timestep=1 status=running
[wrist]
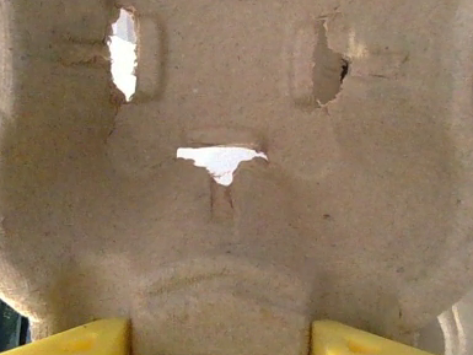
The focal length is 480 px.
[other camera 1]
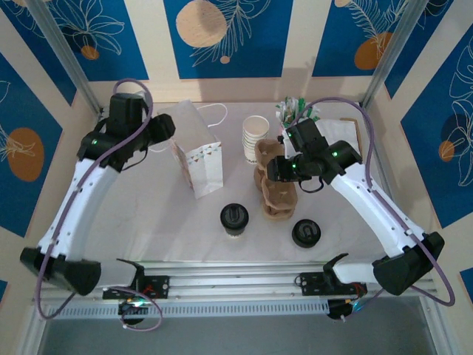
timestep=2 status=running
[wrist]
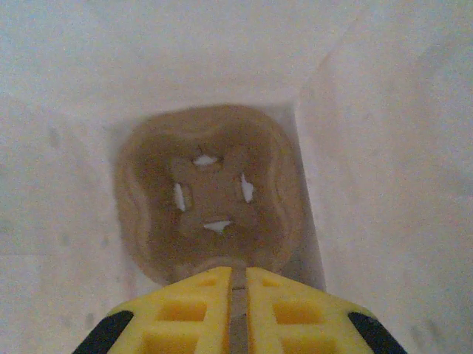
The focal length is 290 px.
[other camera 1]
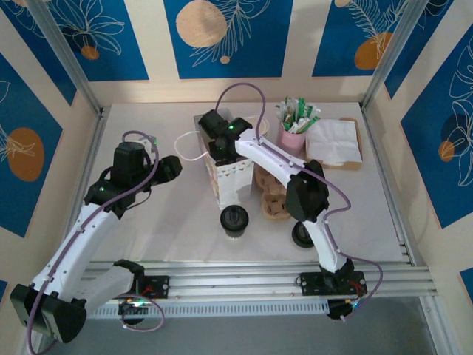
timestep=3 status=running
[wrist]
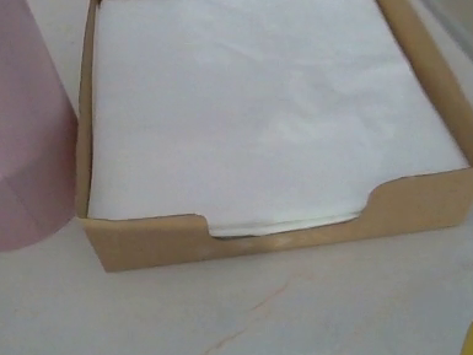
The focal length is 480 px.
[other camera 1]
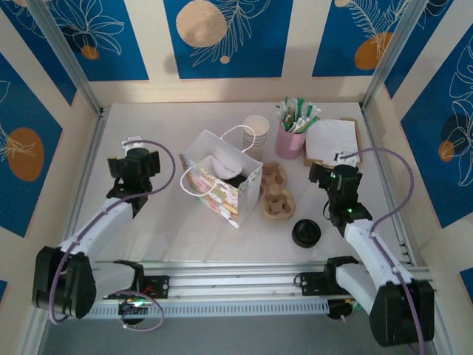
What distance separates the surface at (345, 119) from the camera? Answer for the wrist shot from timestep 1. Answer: 0.104 m
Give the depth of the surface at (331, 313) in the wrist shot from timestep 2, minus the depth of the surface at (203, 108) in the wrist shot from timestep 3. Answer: -0.218 m
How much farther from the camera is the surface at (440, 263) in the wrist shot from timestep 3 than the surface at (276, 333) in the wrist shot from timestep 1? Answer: 0.183 m
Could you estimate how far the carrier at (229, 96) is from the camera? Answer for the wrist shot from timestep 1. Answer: 0.110 m
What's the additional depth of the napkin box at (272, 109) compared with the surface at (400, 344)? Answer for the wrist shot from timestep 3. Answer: 0.039 m
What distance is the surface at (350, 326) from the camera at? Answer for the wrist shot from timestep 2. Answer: 0.058 m
